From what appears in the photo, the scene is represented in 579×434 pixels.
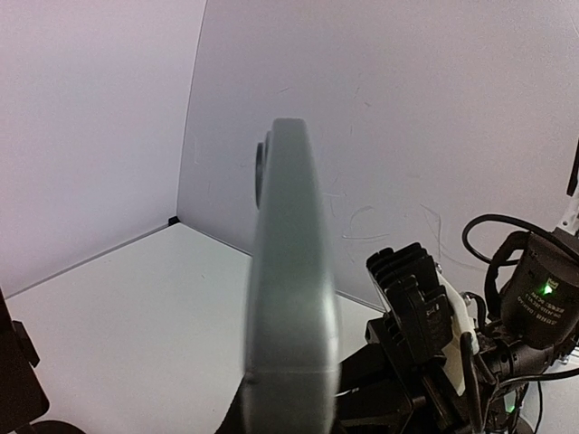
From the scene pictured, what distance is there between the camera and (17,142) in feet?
1.174

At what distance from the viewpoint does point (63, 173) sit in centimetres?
46.3

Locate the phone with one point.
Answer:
(289, 290)

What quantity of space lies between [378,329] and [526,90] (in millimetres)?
540

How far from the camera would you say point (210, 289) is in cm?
55.9

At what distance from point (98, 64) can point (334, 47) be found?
1.479 feet

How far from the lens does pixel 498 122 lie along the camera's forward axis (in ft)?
1.471

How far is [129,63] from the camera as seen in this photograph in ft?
1.678

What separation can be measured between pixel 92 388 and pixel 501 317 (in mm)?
446

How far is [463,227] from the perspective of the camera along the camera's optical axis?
0.521 meters

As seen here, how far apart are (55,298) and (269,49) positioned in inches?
25.26

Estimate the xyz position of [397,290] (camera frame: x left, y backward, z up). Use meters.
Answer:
(-0.043, -0.105, -0.029)

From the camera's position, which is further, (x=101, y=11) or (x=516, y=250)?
(x=101, y=11)

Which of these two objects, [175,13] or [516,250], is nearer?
[516,250]

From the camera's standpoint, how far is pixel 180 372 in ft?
1.215

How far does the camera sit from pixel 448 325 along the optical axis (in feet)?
0.363

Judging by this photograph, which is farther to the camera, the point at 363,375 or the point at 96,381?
the point at 96,381

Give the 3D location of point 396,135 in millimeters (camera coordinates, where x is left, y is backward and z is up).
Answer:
(-217, -539, 144)
